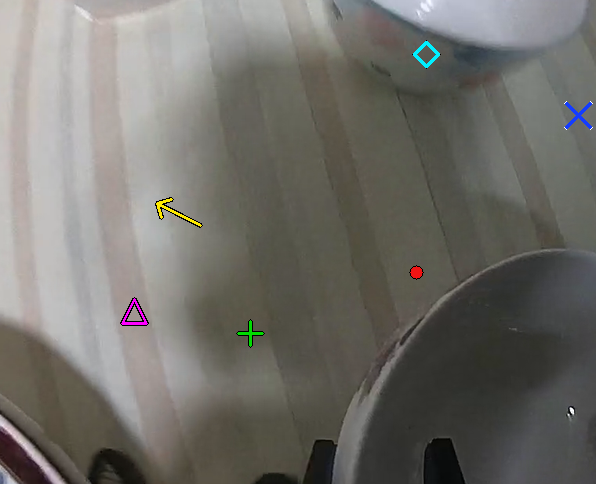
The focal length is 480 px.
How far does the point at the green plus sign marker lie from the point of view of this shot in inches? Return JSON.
{"result_in": 7.7}

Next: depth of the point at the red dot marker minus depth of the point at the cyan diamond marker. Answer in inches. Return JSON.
{"result_in": 1.1}

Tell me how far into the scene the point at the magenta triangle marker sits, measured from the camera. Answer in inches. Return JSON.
{"result_in": 7.7}

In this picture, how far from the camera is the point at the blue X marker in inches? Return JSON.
{"result_in": 9.1}

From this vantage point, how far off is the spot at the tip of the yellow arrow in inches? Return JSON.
{"result_in": 8.1}

